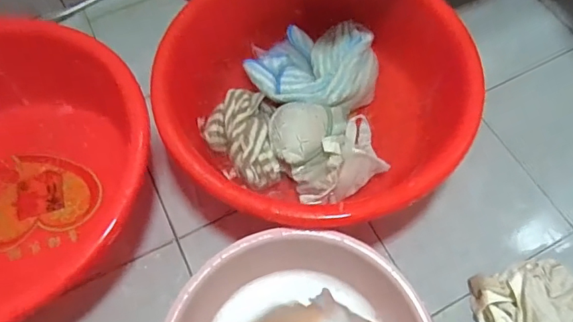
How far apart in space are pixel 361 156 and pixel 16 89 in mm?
612

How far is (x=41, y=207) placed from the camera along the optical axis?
812mm

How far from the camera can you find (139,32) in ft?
3.362

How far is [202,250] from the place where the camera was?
30.80 inches

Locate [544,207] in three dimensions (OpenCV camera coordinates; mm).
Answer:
(459, 82, 815)

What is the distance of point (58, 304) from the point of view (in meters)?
0.702

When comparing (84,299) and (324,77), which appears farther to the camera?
(324,77)

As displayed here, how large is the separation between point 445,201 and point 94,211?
0.610m

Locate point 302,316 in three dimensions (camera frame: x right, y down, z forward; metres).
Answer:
(0.013, 0.121, 0.366)

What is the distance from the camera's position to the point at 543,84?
3.050 ft

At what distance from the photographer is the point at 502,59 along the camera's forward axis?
0.962m

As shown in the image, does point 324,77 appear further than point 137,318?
Yes

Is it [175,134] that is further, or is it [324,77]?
[324,77]

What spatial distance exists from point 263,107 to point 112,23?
0.416 meters

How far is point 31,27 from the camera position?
0.800 m

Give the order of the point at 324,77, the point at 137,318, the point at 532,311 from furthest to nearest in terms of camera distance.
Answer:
the point at 324,77 → the point at 137,318 → the point at 532,311

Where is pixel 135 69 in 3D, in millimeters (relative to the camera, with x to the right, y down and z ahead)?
(-337, -204, 1044)

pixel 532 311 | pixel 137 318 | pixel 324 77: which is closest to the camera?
pixel 532 311

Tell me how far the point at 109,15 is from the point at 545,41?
0.916m

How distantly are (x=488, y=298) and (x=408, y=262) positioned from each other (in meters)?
0.128

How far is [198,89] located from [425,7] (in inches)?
16.60

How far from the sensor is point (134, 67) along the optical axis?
1044 millimetres

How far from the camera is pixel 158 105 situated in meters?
0.703
